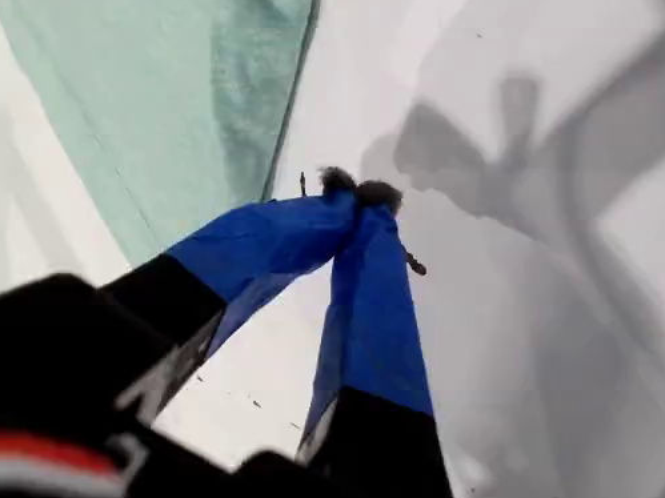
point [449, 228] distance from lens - 183 mm
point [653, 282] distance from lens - 148 mm
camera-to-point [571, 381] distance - 166 mm
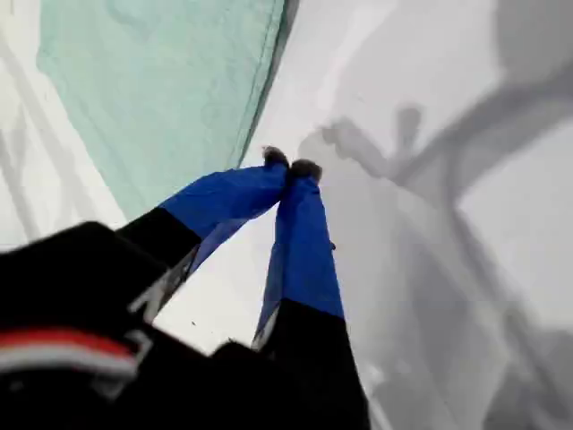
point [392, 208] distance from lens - 178 mm
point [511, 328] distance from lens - 154 mm
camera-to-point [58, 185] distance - 408 mm
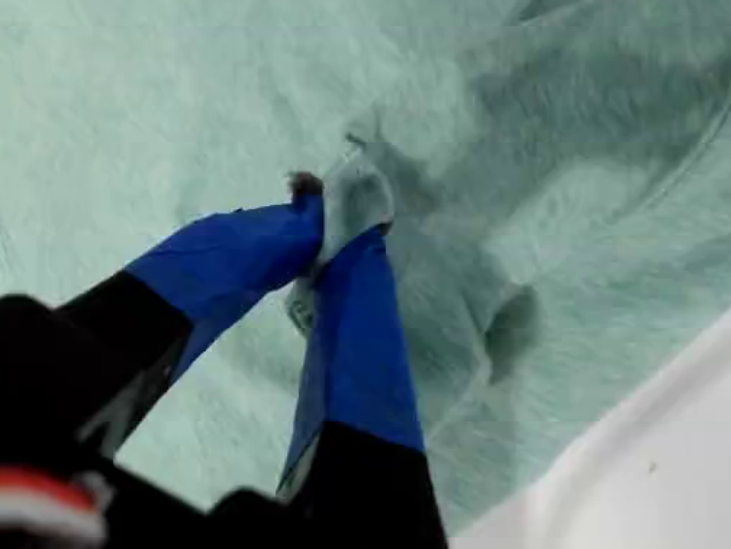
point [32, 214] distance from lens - 320 mm
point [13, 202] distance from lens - 325 mm
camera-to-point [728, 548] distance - 236 mm
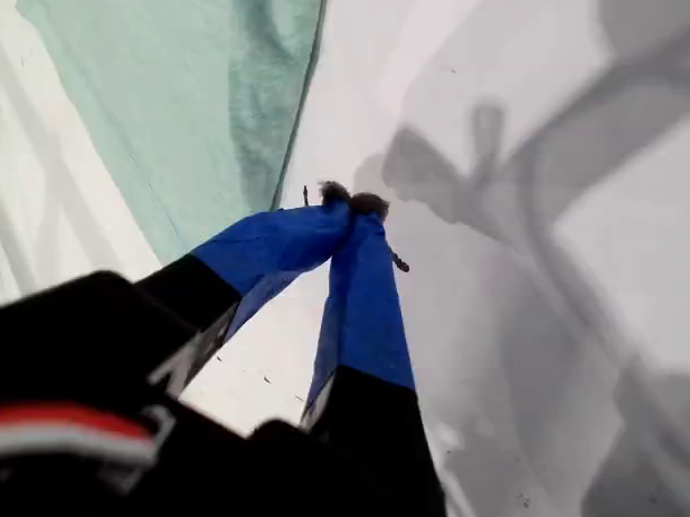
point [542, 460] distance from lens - 171 mm
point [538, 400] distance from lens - 168 mm
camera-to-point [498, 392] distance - 177 mm
